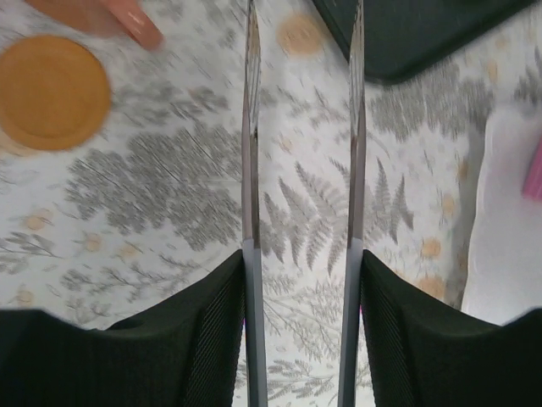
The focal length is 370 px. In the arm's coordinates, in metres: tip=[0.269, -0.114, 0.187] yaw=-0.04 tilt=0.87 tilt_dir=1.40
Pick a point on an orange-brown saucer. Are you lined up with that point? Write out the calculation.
Orange-brown saucer: pixel (47, 92)
Where the gripper would land if lowered vertically: (279, 225)
Gap right in the image ≈ -0.183 m
Gap up in the image ≈ 0.107 m
Image right, in the arm's axes = (cos(yaw), sin(yaw)) = (cos(-0.04), sin(-0.04)) = (0.999, -0.040)
Image up, in the arm's axes = (-sin(yaw), cos(yaw)) = (0.040, 0.999)
Move = gap right × image right + gap up × image up = -0.183 × (0.999, -0.040) + 0.107 × (0.040, 0.999) = (-0.179, 0.114) m
Goal = tip + move = (0.269, -0.114) + (-0.179, 0.114) = (0.090, 0.000) m
Distance to move = √((-0.179)² + 0.114²) = 0.212 m
Lined up (within 0.02 m)? 0.212 ≥ 0.02, so no
